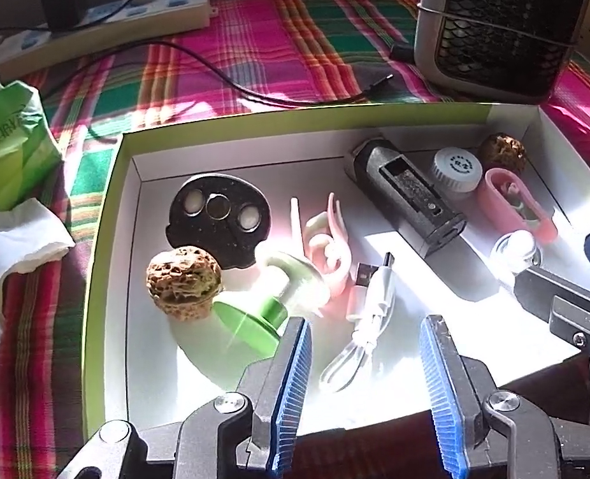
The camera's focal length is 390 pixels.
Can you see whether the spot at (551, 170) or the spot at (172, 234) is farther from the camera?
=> spot at (551, 170)
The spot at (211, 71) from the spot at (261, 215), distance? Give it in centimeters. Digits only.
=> 16.5
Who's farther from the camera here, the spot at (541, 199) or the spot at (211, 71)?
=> spot at (211, 71)
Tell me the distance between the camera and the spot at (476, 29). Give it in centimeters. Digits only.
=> 21.1
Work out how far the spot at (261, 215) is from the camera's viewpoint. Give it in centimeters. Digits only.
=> 16.9
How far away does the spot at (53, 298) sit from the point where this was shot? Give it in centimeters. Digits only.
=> 16.6
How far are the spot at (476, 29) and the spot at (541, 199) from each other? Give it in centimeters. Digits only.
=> 12.1
